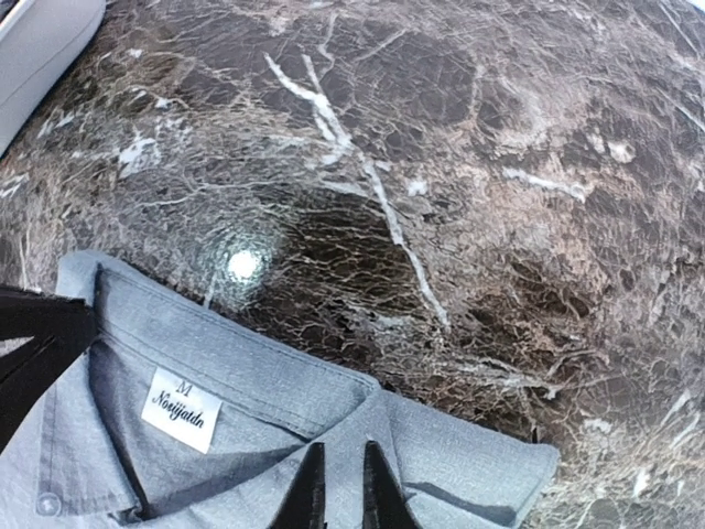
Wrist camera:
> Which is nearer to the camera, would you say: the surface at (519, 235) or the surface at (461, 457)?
The surface at (461, 457)
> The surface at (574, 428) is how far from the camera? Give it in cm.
Approx. 13.4 centimeters
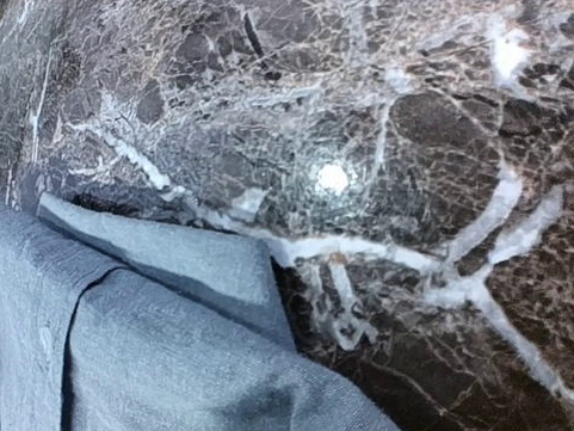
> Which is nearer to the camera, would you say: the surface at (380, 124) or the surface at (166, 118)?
The surface at (380, 124)
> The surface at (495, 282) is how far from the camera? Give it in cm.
Approx. 7.2 centimeters
